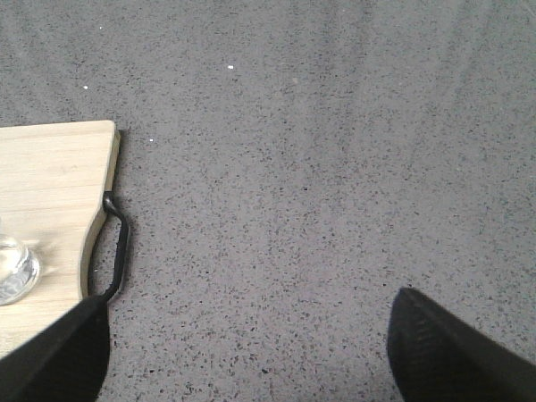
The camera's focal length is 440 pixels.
Along the line the hand is pointing, how far ahead of the fingertips does the wooden board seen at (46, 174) lie? Report lengths in inches. Return JSON.
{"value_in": 10.1}
does the gripper need to shift left to line up with the wooden board
Return JSON.
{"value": true}
